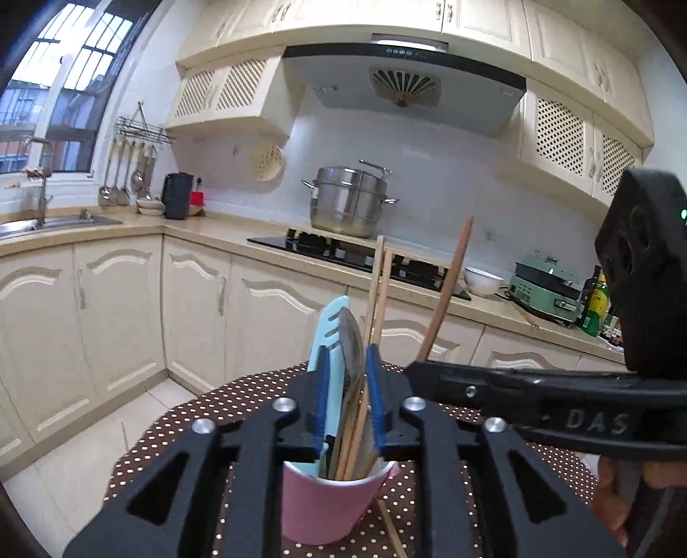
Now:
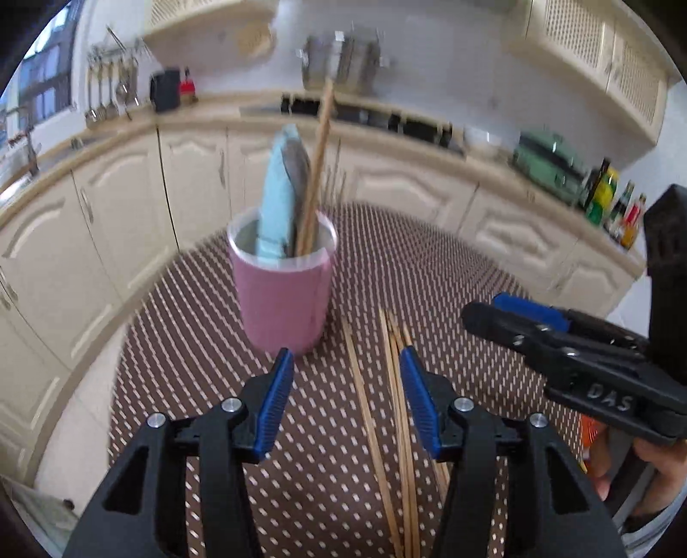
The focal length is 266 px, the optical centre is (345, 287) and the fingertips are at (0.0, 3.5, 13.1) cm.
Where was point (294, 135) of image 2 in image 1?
[344, 305]
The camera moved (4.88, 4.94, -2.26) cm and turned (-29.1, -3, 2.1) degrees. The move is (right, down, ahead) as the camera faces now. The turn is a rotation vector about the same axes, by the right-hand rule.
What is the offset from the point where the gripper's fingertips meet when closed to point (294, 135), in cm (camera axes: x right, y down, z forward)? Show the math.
Same point in image 1: (344, 305)
Lens distortion: too large to triangulate
Depth ≈ 19.2 cm
Right of the camera ≈ -4.3 cm
Down from the camera ≈ -12.6 cm
From the fingertips = (right, down, depth) − fingertips = (-4.3, -12.6, 19.2) − (0.0, 3.5, 13.1) = (-4.3, -16.1, 6.1) cm
Between the fingers? no
